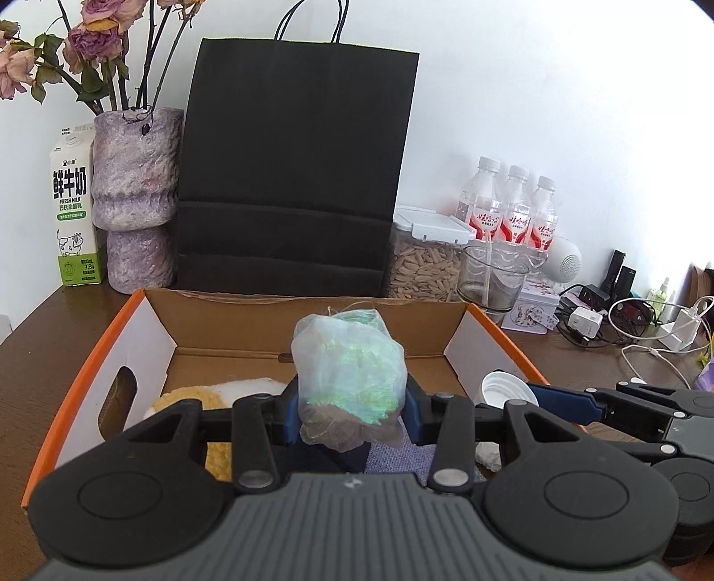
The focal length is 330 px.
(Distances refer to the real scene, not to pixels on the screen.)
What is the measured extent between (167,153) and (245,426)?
378 millimetres

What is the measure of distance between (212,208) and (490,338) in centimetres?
32.9

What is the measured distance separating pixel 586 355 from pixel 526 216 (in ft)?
0.777

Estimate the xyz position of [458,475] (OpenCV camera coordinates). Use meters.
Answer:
(0.022, 0.037, 0.061)

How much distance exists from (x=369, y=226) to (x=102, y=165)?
1.103ft

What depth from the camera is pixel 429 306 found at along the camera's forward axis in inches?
12.85

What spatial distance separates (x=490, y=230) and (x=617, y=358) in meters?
0.305

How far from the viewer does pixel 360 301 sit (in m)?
0.310

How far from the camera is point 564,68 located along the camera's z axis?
1.295 ft

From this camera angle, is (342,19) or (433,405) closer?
(433,405)

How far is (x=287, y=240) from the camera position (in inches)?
14.90

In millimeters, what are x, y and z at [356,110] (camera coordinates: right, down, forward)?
(2, -203, 318)

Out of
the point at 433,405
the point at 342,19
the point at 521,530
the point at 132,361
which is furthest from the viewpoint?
the point at 342,19

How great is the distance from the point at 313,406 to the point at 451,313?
249 mm

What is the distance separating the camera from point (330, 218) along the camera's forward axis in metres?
0.371

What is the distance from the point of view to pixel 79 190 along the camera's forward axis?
31.7 cm

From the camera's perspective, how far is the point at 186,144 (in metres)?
0.312

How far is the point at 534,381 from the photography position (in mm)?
233

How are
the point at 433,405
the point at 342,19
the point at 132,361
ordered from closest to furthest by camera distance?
the point at 433,405, the point at 132,361, the point at 342,19

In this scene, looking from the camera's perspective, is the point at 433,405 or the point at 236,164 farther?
the point at 236,164

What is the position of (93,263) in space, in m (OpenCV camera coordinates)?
(-0.377, -0.051, 0.369)

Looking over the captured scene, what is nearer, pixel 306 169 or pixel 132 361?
pixel 132 361

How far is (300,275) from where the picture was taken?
0.398m
